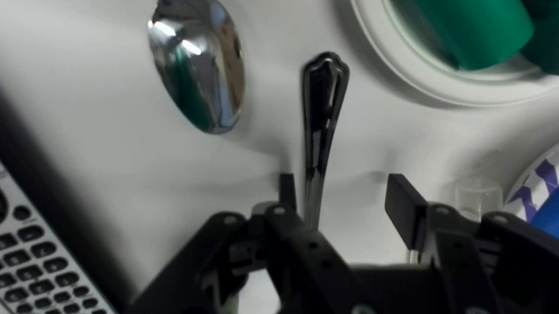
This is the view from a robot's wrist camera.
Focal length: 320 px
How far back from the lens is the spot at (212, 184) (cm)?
17.5 cm from the camera.
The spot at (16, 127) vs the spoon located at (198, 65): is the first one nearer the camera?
No
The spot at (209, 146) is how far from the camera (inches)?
That's 6.5 in.
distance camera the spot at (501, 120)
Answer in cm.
Approximately 17.6 cm.
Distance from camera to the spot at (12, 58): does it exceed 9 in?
No
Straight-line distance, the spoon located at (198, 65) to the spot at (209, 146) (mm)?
They're about 52 mm apart.
